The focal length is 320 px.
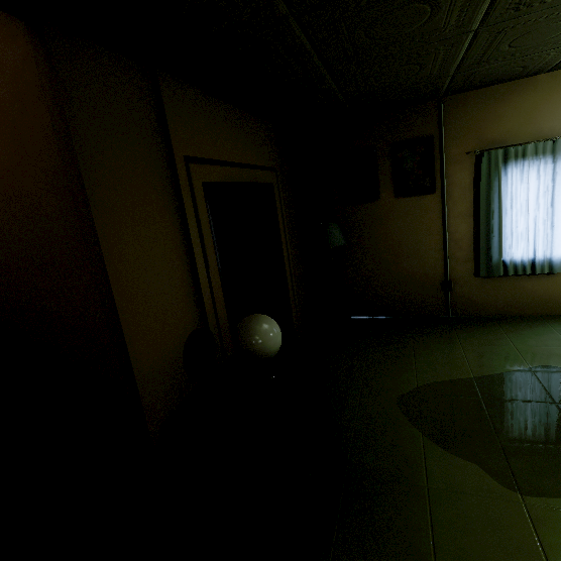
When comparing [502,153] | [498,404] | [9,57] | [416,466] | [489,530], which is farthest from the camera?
[502,153]

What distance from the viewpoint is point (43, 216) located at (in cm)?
160

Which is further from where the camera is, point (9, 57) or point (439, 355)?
point (439, 355)

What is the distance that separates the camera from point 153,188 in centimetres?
189

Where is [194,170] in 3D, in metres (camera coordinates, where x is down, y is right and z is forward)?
(-0.78, -0.61, 2.22)

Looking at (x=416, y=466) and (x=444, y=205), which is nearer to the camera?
(x=416, y=466)

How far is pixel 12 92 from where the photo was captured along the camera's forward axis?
1452 millimetres

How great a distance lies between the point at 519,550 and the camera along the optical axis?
67.3 inches

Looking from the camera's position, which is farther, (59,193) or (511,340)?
(511,340)

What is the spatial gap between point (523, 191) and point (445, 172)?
0.87m

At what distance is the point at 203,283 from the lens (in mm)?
2254

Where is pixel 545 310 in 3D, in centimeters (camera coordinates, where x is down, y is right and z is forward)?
(36, 332, 418)

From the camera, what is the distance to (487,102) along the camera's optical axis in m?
3.78

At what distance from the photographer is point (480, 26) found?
2133 mm

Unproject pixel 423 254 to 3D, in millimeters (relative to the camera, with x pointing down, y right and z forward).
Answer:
(-361, 1933, 4453)

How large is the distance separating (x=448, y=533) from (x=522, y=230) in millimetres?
3545

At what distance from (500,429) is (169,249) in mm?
2719

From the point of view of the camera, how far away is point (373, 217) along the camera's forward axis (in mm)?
4523

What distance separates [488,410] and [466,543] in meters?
1.21

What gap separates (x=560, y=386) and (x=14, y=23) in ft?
14.3

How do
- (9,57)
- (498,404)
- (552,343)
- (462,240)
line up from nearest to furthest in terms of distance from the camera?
(9,57) → (498,404) → (552,343) → (462,240)

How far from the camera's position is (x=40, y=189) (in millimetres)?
1557

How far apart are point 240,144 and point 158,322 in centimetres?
185
